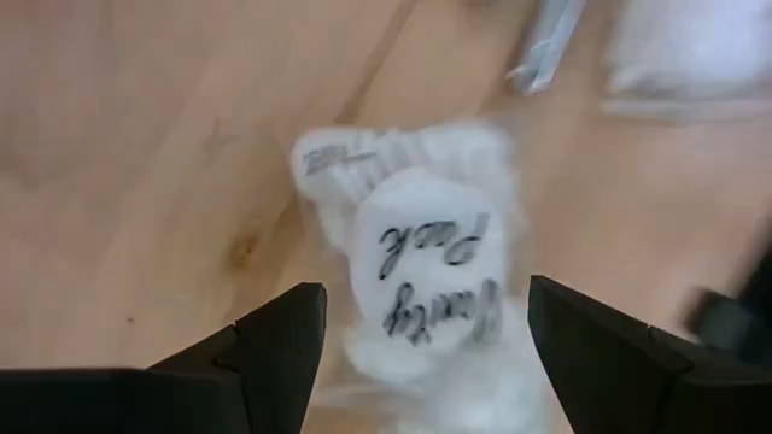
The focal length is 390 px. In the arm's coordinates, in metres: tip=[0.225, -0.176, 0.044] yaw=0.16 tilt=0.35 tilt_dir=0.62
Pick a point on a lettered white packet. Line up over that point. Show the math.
Lettered white packet: pixel (430, 283)
Spot straight below the gripper: (408, 274)
Offset right in the picture ≈ 0.007 m
Offset up in the picture ≈ -0.004 m
Picture right, in the arm's axes = (cos(yaw), sin(yaw)) = (cos(0.16), sin(0.16)) = (0.987, 0.159)
Picture up, in the arm's axes = (-sin(yaw), cos(yaw)) = (-0.159, 0.987)
Move = offset right × picture right + offset up × picture up = 0.007 × (0.987, 0.159) + (-0.004) × (-0.159, 0.987) = (0.008, -0.003) m
New position = tip + move = (0.225, -0.176) + (0.008, -0.003) = (0.233, -0.179) m
Distance to move = √(0.008² + (-0.003)²) = 0.009 m
Lined up already (within 0.02 m)? 0.009 < 0.02, so yes
